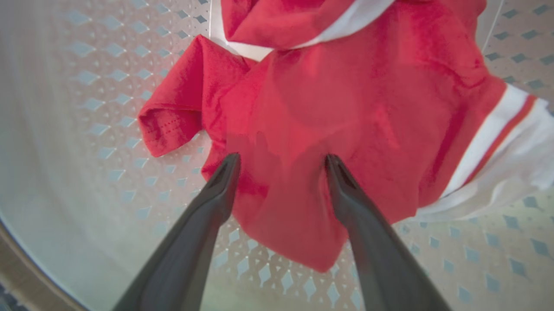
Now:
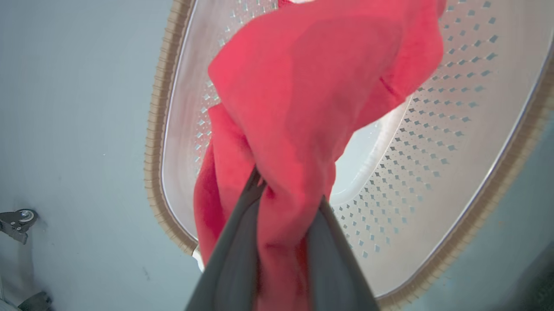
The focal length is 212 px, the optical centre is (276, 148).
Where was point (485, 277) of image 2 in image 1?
out of view
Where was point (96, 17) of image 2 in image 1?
out of view
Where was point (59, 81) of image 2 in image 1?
out of view
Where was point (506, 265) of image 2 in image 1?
out of view
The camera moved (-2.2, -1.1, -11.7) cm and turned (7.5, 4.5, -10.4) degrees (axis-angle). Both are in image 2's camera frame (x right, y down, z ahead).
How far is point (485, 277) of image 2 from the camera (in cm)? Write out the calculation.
In image 1: out of view, so can't triangulate
Depth by eye ~ 30.4 cm
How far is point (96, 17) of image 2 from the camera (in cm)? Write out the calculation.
In image 1: out of view, so can't triangulate
Depth by eye ~ 32.4 cm
